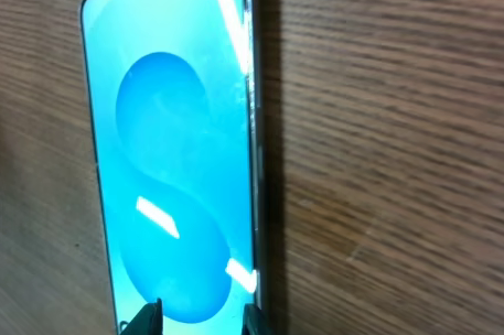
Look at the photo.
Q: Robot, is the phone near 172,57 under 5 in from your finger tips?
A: yes
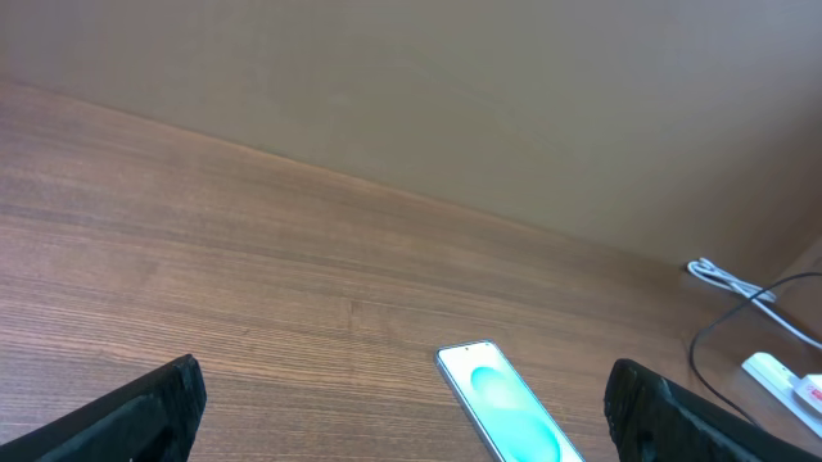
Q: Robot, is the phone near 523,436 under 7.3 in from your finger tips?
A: no
